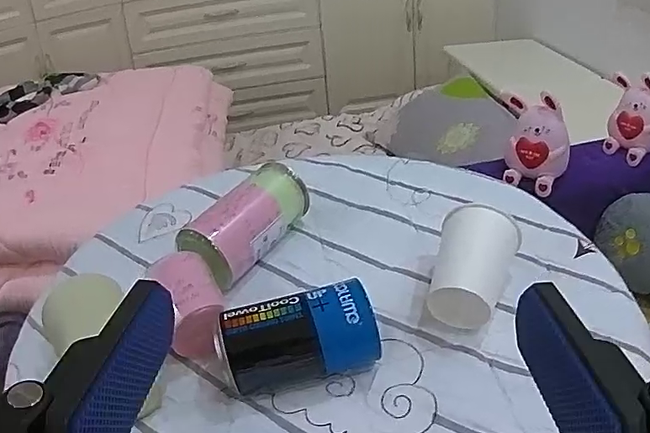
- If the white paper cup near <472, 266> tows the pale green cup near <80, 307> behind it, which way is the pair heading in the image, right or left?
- right
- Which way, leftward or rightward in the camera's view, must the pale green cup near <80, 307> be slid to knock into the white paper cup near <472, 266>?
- rightward
